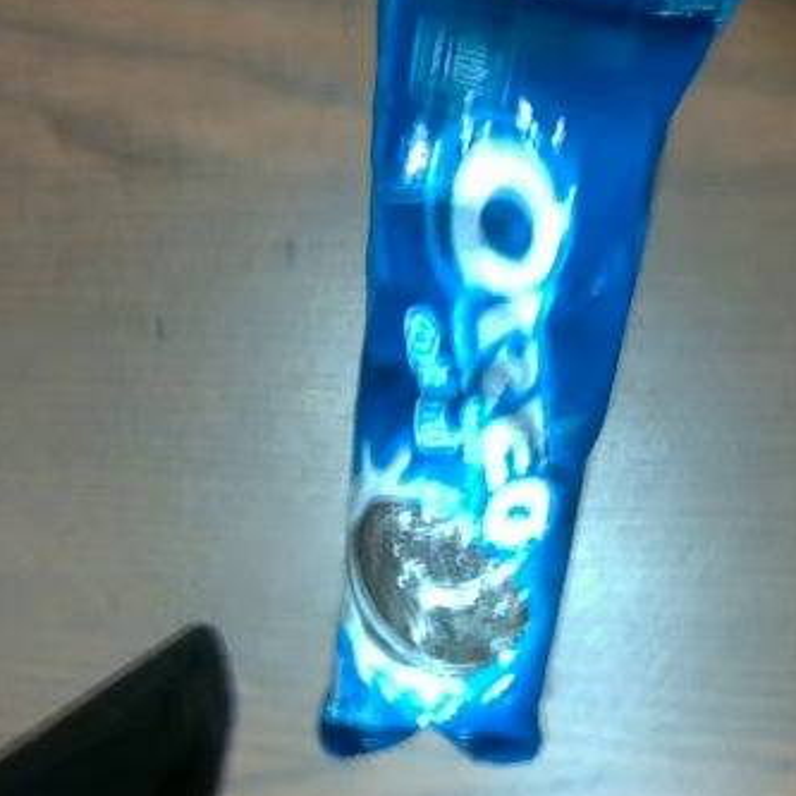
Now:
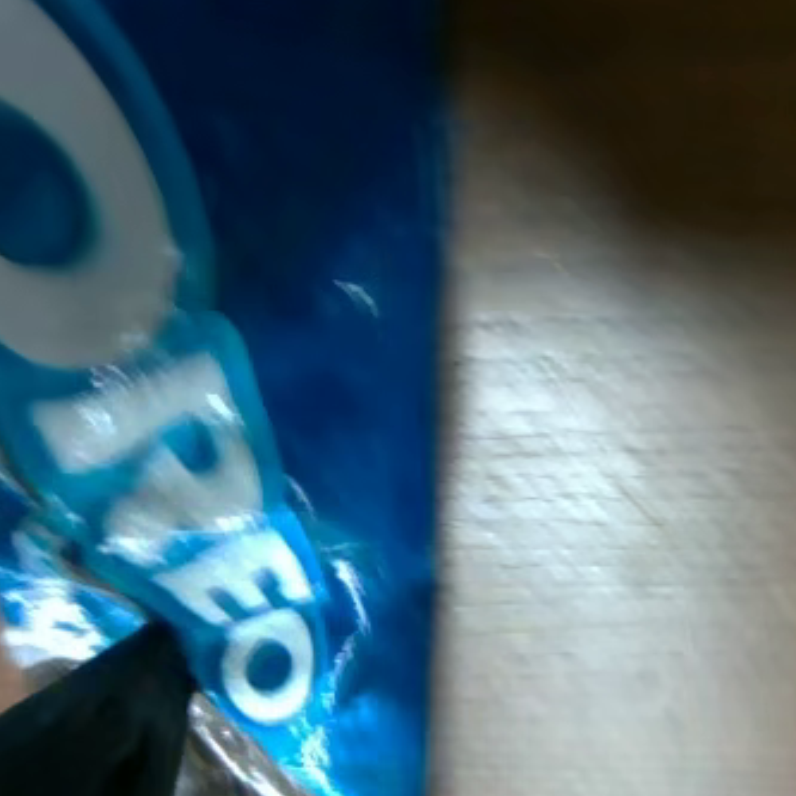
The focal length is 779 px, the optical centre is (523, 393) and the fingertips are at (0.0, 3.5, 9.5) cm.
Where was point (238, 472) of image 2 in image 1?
[532, 361]
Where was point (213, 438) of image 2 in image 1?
[523, 341]
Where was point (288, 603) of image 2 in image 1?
[537, 472]
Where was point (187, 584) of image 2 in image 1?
[492, 432]
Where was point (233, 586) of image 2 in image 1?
[515, 450]
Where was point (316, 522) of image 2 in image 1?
[563, 403]
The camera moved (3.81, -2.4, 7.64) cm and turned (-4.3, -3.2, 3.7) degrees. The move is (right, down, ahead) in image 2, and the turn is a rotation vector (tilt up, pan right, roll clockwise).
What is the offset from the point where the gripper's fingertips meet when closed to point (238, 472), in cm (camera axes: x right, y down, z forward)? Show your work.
In image 1: (532, 361)
Lens distortion: small
Without the rotation = (532, 361) rotated by (4.3, 3.2, -3.7) degrees = (572, 300)
Parallax in x = 572 − 238 = 334 px
Pixels from centre = 572 − 523 = 49 px
Depth = (focal length × move right − pixels from centre × move ahead) / parallax = (779 × 3.81 − 49 × 7.64) / 334 = (2967.99 − 374.36) / 334 = 2593.63 / 334 = 7.8 cm
Right of the camera = (x − centre x) × depth / focal length = (238 − 523) × 7.8 / 779 = -2.9 cm
Down from the camera = (y − centre y) × depth / focal length = (472 − 393) × 7.8 / 779 = 0.8 cm
From the fingertips = (right, down, depth) − fingertips = (-2.9, 0.8, 7.8) − (0.0, 3.5, 9.5) = (-2.9, -2.7, -1.7) cm
Is that point where the fingertips would close? no
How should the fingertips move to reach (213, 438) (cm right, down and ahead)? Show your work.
In image 1: (523, 341)
Lens distortion: small
Without the rotation = (523, 341) rotated by (4.3, 3.2, -3.7) degrees = (561, 280)
Parallax in x = 561 − 213 = 348 px
Pixels from centre = 561 − 523 = 38 px
Depth = (focal length × move right − pixels from centre × move ahead) / parallax = (779 × 3.81 − 38 × 7.64) / 348 = (2967.99 − 290.32) / 348 = 2677.67 / 348 = 7.7 cm
Right of the camera = (x − centre x) × depth / focal length = (213 − 523) × 7.7 / 779 = -3.1 cm
Down from the camera = (y − centre y) × depth / focal length = (438 − 393) × 7.7 / 779 = 0.4 cm
From the fingertips = (right, down, depth) − fingertips = (-3.1, 0.4, 7.7) − (0.0, 3.5, 9.5) = (-3.1, -3.1, -1.8) cm
Is that point where the fingertips would close? no
